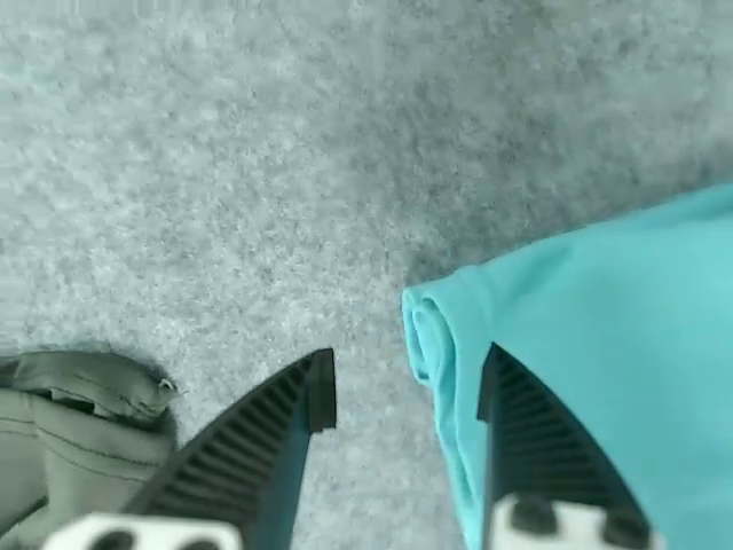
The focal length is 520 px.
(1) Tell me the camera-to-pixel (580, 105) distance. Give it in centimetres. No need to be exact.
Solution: 16 centimetres
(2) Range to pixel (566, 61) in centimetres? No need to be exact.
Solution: 15 centimetres
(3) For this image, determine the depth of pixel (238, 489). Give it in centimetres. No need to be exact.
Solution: 9 centimetres
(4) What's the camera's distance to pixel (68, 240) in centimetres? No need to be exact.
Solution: 18 centimetres
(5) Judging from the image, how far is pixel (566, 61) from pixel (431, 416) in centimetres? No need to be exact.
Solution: 12 centimetres
